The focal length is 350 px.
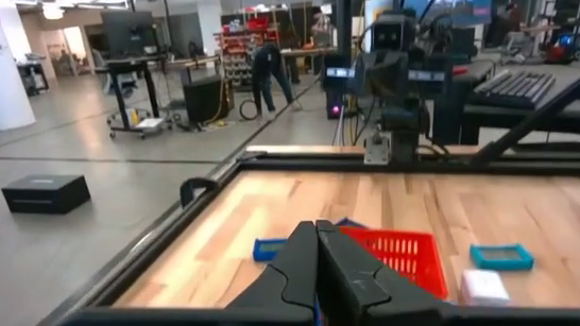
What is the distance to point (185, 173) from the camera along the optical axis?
315.7 centimetres

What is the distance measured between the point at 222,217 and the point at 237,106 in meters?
4.939

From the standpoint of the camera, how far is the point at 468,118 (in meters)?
0.944

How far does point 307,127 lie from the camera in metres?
4.135

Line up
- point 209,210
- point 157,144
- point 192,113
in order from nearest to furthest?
point 209,210, point 157,144, point 192,113

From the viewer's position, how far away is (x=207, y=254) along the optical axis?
503mm

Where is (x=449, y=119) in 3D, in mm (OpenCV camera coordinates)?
(448, -122, 974)

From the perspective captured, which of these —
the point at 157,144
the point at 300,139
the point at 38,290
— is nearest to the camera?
the point at 38,290

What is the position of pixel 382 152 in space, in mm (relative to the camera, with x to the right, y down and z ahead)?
(204, -23, 762)

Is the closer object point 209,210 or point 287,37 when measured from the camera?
point 209,210

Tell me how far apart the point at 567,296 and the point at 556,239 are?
0.398 feet

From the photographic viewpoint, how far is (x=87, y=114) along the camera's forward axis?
17.984 ft

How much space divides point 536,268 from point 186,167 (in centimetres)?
316.4

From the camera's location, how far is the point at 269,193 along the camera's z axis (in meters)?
0.680

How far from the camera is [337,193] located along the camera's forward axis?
25.91 inches

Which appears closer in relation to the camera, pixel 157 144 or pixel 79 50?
pixel 157 144

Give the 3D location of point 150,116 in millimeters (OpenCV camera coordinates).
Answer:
(-2002, -668, 4904)

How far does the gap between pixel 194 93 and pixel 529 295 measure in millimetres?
4410

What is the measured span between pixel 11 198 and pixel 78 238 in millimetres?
1013

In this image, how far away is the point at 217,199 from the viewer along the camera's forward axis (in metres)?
0.671

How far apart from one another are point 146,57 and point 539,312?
431.7 centimetres

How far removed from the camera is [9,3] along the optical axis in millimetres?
4804

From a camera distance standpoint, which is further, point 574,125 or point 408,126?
point 574,125
